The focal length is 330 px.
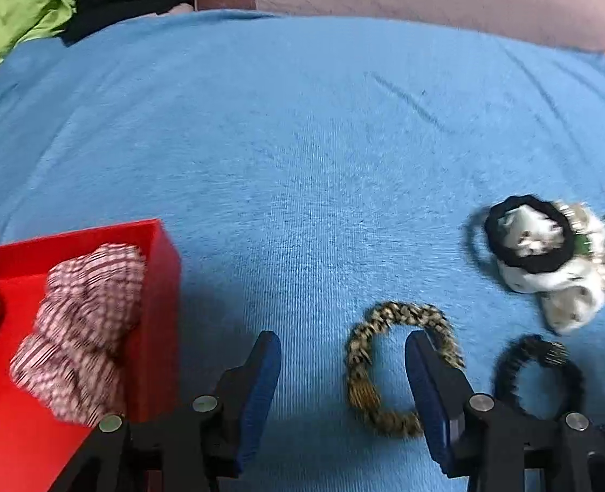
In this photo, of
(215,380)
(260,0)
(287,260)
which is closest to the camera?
(215,380)

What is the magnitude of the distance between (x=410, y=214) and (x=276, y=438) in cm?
13.5

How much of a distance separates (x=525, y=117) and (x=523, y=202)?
14.1cm

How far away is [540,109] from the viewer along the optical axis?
23.8 cm

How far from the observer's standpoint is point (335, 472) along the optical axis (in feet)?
0.37

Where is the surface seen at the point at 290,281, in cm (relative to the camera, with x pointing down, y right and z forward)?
(1.7, -0.6, 16.1)

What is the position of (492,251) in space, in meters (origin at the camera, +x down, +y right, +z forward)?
(0.003, 0.096, 0.150)

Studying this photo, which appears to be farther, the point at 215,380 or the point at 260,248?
the point at 260,248

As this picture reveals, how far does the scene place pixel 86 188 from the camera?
0.662ft

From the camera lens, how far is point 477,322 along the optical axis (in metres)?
0.14

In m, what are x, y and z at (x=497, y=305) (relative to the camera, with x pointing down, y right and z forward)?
(0.031, 0.099, 0.147)

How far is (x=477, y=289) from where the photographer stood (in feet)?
0.50

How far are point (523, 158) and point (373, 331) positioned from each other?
7.05 inches

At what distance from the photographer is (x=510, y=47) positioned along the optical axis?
31.7 centimetres

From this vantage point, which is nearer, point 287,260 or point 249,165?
point 287,260

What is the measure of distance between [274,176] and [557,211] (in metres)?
0.17

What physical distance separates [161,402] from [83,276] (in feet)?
0.23

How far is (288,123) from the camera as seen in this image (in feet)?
0.74

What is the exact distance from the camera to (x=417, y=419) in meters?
0.12

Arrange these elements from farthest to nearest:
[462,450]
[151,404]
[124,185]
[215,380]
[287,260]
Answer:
1. [124,185]
2. [287,260]
3. [215,380]
4. [151,404]
5. [462,450]

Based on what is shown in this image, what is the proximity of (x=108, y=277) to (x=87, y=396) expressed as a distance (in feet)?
0.18

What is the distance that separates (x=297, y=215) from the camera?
18.2 cm

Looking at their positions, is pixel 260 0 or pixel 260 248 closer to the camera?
pixel 260 248
